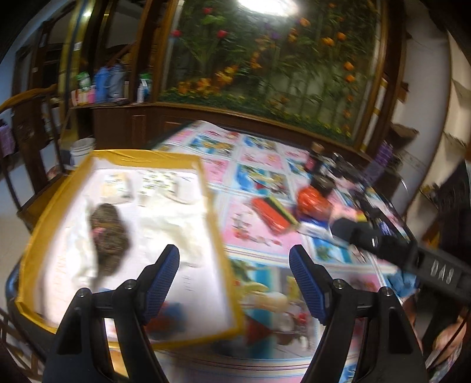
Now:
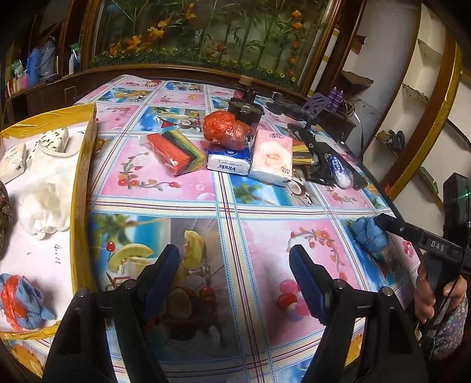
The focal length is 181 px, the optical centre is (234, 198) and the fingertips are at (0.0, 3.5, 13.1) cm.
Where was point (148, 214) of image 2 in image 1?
[262, 263]
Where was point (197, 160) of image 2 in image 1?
[292, 225]
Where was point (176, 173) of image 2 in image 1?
[279, 234]
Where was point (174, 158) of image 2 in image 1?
[280, 223]
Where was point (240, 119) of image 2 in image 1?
[322, 195]
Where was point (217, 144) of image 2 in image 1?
[306, 214]
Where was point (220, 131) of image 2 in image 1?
[310, 205]
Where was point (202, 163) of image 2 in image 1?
[294, 227]
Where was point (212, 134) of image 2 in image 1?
[304, 206]
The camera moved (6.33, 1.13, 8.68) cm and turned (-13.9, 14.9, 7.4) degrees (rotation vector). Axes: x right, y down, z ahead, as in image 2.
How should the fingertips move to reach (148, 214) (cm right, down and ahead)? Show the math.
Match in image 1: (262, 263)
Lens distortion: too large to triangulate
Depth ~ 15.6 cm
Right of the camera ~ -8.1 cm
Down from the camera ~ 1.5 cm
From the fingertips = (right, down, depth) - fingertips = (-8.1, 1.5, 15.6) - (0.0, 3.5, 13.1) = (-8.1, -2.0, 2.5) cm
Is that point where the fingertips would close? no
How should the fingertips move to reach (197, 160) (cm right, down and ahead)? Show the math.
Match in image 1: (292, 225)
Lens distortion: too large to triangulate
Depth ~ 20.5 cm
Right of the camera ~ -4.4 cm
Down from the camera ~ -4.4 cm
From the fingertips = (right, down, depth) - fingertips = (-4.4, -4.4, 20.5) - (0.0, 3.5, 13.1) = (-4.4, -7.9, 7.4) cm
Is that point where the fingertips would close? no
